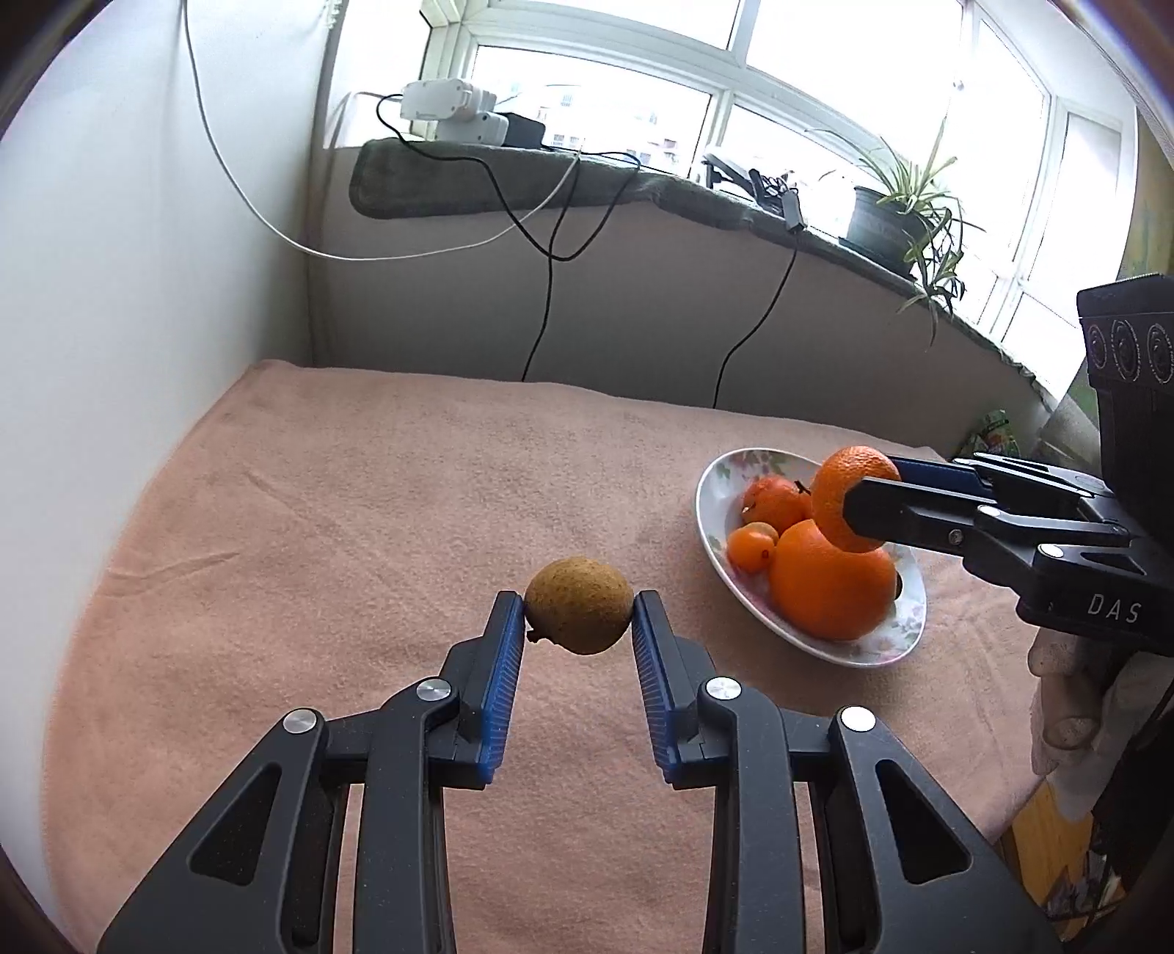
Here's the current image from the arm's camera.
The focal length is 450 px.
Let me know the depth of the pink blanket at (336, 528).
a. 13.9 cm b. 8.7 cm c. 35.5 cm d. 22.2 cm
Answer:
d
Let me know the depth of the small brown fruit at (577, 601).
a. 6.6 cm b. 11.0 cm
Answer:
b
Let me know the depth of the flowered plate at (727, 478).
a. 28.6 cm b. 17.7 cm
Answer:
a
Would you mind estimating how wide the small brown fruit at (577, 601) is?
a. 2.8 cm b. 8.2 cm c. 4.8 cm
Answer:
a
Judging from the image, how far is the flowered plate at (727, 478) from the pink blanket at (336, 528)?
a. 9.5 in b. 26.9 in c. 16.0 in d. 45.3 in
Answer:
a
